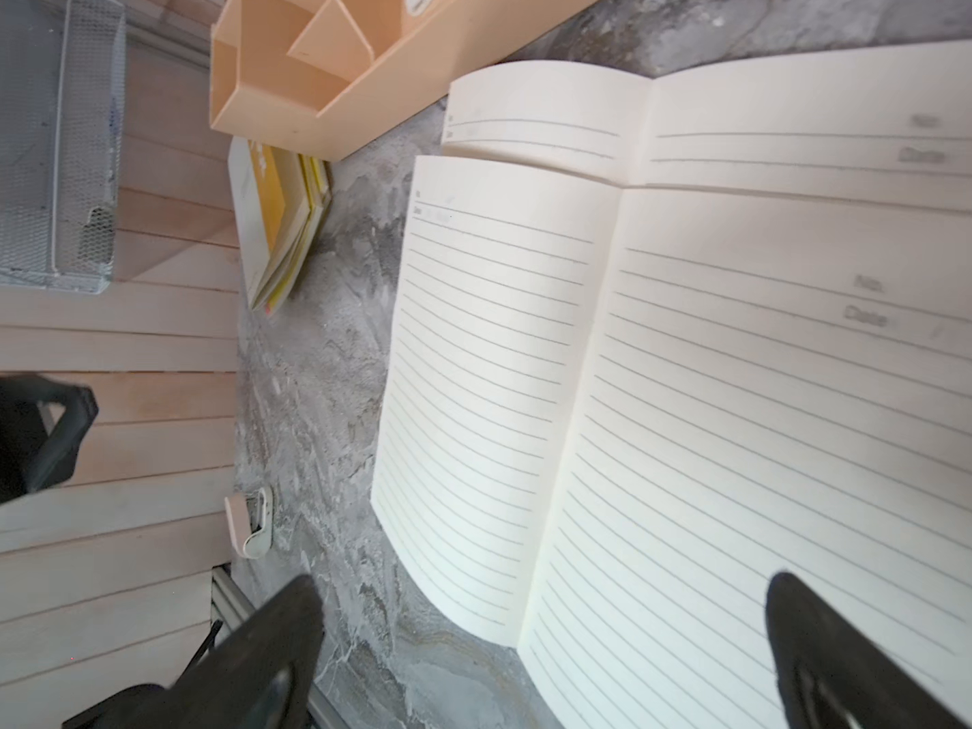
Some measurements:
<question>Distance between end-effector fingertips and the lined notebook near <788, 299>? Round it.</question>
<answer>Close to 11cm.</answer>
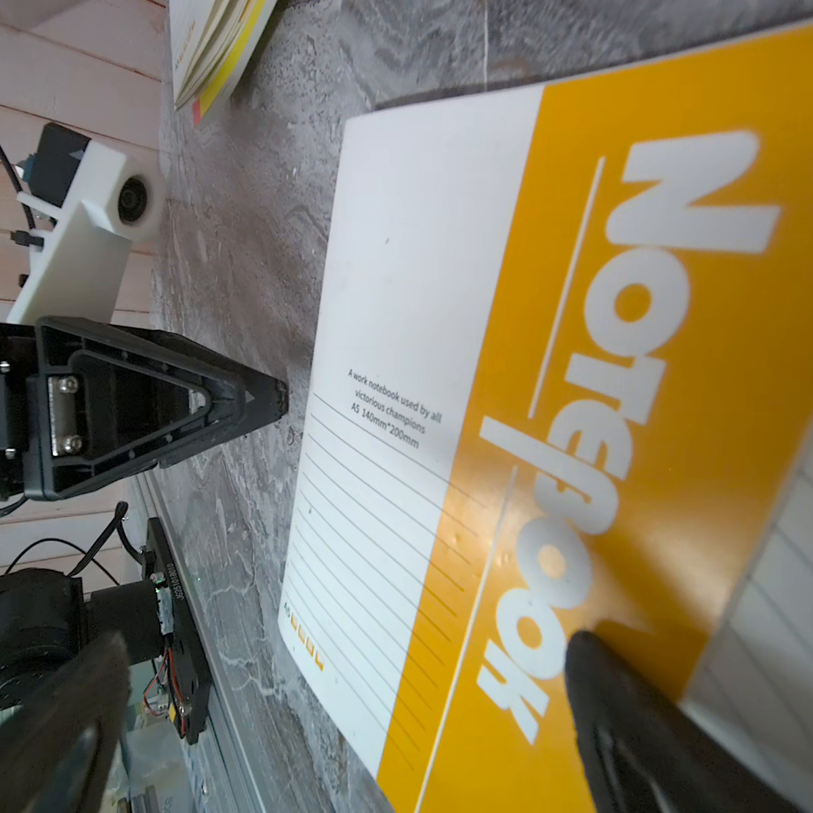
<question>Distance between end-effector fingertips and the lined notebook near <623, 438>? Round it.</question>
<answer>Close to 7cm.</answer>
